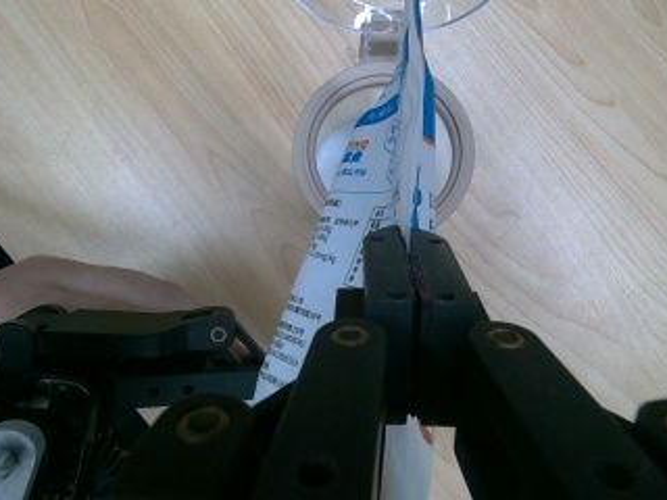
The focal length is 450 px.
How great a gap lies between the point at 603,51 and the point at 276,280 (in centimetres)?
25.8

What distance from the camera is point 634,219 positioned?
0.28 m

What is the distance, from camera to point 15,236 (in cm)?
29.7

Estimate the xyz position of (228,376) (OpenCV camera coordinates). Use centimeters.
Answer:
(-3.2, 3.9, 14.2)

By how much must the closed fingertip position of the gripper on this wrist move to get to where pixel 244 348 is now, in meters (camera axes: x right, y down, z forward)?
(-0.047, 0.028, 0.049)

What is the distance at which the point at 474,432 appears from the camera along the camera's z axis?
7.1 cm

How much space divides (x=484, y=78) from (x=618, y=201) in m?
0.12

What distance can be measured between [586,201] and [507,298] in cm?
8.2

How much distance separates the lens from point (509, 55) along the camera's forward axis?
11.14 inches

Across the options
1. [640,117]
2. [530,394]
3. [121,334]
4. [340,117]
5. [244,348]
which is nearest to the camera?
[530,394]

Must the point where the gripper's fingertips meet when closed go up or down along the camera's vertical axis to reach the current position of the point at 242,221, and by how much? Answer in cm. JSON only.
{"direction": "up", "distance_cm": 2.4}

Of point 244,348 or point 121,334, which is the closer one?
point 121,334

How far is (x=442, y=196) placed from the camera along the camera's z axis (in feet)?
0.65

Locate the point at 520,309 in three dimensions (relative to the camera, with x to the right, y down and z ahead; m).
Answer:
(0.121, 0.038, 0.285)

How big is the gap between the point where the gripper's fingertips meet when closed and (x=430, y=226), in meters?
0.03

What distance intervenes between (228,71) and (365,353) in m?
0.27

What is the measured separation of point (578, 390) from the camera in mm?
59

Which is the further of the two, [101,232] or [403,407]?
[101,232]

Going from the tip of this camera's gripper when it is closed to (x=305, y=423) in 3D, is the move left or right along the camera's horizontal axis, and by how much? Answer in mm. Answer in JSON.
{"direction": "left", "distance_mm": 20}

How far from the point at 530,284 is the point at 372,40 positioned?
183 millimetres

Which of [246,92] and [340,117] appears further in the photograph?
[246,92]

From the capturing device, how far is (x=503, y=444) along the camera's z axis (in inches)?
2.34

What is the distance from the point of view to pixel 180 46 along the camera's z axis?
0.954 feet

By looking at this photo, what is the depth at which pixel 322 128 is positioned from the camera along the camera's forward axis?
0.20 m

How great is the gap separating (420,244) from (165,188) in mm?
227

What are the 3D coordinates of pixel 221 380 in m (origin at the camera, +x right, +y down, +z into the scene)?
(-0.034, 0.040, 0.140)

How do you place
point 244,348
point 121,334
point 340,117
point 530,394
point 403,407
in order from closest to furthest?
point 530,394
point 403,407
point 121,334
point 244,348
point 340,117
